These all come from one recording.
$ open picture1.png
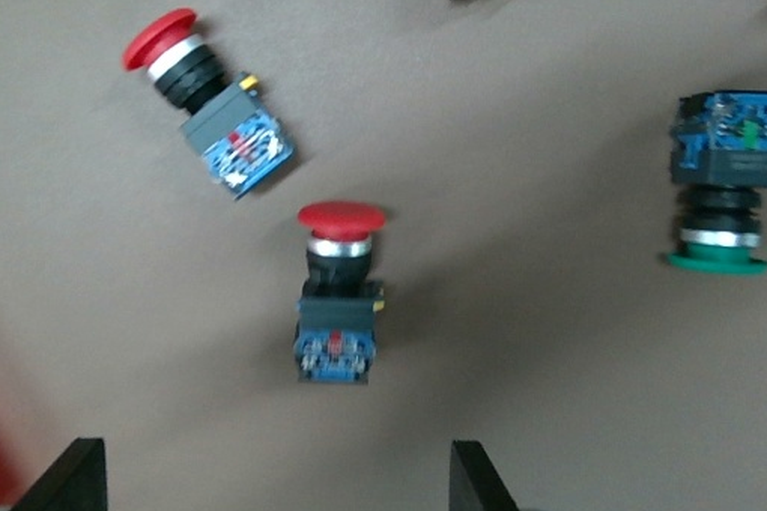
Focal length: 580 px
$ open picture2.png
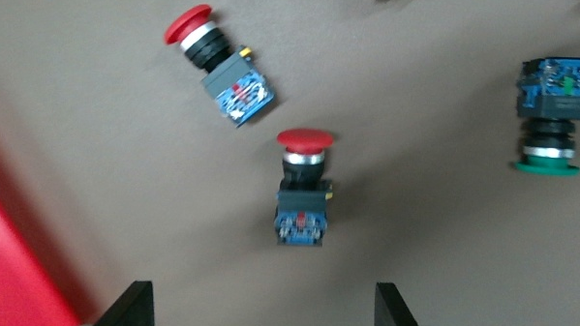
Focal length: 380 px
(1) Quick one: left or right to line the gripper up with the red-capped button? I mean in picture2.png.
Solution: Left
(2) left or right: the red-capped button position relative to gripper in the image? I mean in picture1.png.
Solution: Left
